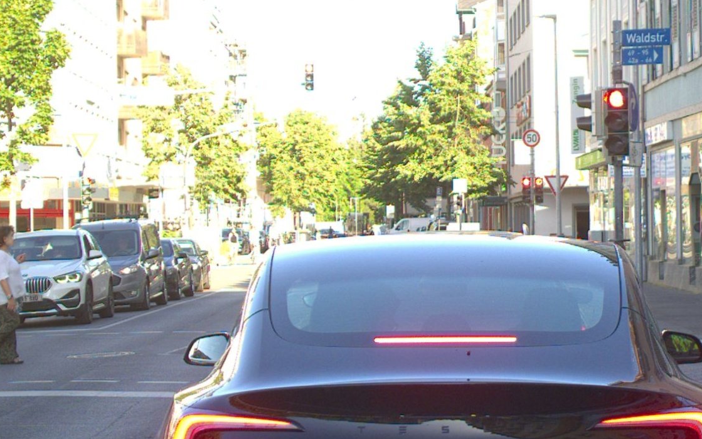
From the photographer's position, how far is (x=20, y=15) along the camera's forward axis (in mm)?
45129

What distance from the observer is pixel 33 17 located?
5402cm

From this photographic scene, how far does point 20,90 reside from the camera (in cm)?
4455

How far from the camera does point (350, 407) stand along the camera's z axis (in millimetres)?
5702

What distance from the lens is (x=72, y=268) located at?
34.8 metres

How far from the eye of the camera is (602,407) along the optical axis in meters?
5.68

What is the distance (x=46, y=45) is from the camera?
171 feet

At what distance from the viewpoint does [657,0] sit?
5633 cm

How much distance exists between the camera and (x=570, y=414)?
564 centimetres
